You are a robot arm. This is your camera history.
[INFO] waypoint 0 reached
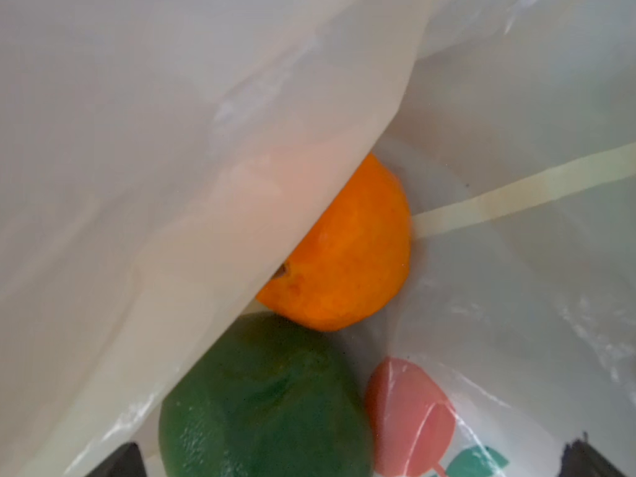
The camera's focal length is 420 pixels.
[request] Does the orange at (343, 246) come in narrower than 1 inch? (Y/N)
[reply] N
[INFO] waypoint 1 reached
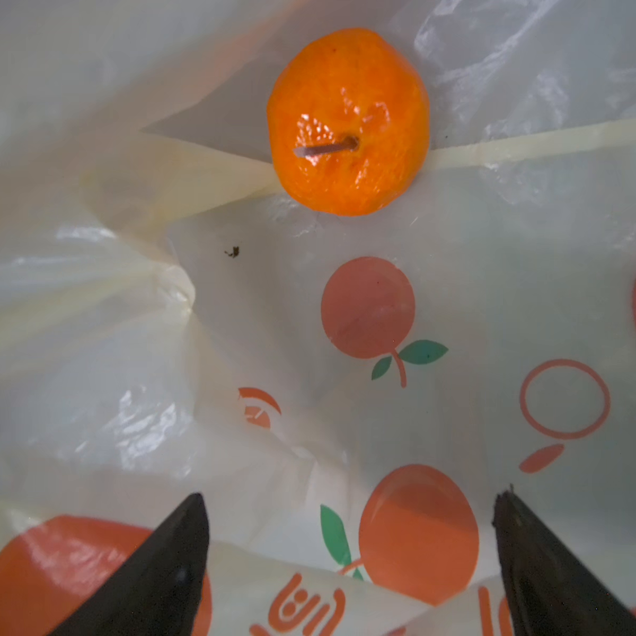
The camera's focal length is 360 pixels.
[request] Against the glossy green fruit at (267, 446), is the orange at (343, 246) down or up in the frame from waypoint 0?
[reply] up
